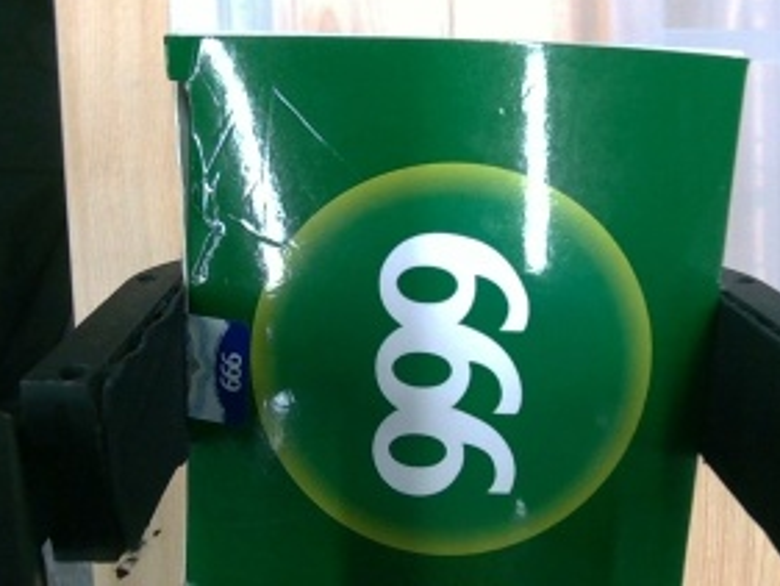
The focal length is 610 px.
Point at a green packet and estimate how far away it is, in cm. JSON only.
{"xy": [459, 190], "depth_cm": 7.8}
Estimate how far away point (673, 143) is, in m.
0.078
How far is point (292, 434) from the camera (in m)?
0.084
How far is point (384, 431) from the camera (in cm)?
8.3
